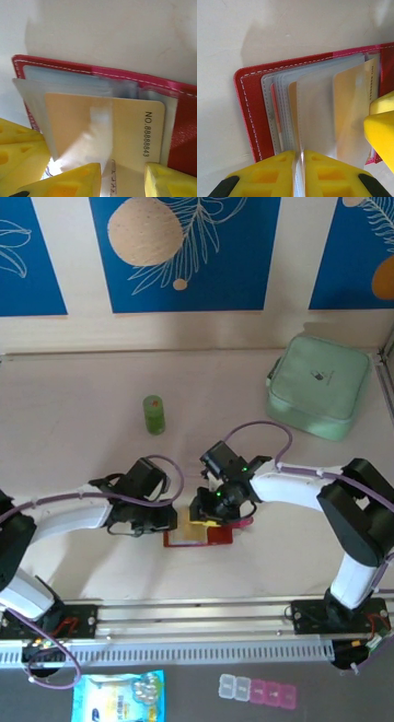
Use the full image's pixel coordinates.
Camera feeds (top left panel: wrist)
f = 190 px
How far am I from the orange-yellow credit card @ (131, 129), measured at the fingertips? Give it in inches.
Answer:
1.0 inches away.
